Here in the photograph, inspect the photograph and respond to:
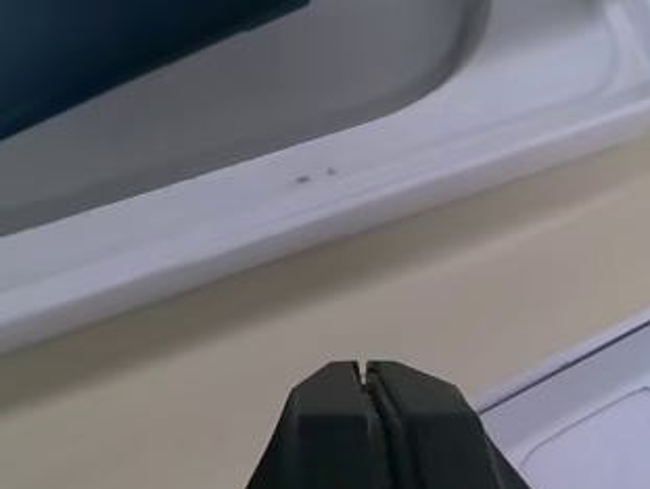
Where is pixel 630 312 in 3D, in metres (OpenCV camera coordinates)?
(0.056, 0.013, 0.154)

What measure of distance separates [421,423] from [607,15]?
0.413 ft

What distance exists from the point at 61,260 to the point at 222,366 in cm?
3.3

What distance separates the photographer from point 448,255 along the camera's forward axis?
0.501 feet

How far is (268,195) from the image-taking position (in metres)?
0.149

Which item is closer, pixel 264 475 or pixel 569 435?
pixel 264 475

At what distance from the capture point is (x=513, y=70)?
16.6 cm

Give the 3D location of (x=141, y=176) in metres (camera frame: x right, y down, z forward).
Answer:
(-0.032, -0.012, 0.145)

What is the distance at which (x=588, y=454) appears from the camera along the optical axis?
0.143 metres

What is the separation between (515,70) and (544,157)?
0.019m

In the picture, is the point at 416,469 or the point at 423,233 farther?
the point at 423,233

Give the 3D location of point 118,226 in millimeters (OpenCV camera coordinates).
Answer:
(-36, -3, 142)

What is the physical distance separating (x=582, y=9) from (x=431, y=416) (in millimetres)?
122

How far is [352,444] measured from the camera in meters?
0.074

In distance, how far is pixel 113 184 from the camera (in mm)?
144

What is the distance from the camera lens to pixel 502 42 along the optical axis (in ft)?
0.549

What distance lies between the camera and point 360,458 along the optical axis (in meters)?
0.072

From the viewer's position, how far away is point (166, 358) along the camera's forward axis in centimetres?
13.7

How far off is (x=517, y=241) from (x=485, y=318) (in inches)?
0.65

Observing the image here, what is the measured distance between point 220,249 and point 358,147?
3.4 cm
